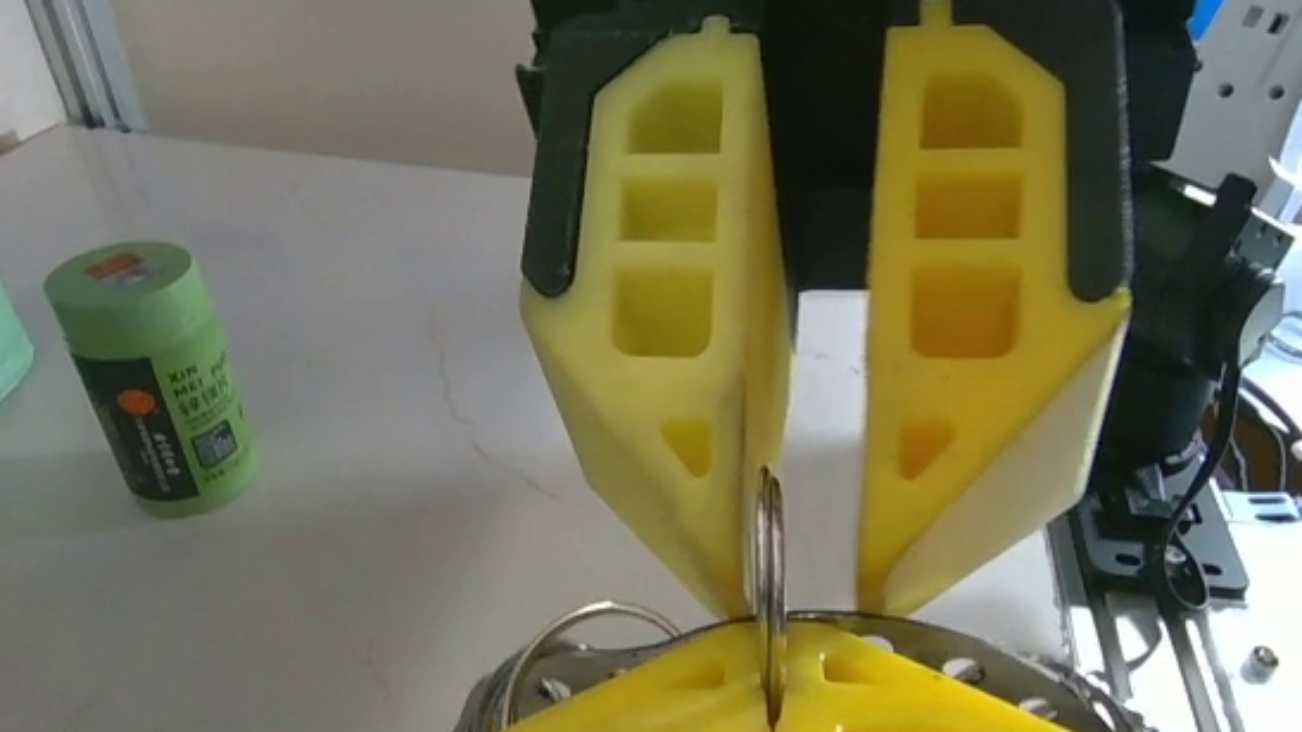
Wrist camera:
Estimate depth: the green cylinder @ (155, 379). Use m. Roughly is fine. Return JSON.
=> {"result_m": 0.36}
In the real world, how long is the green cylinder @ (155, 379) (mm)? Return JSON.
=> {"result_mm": 115}
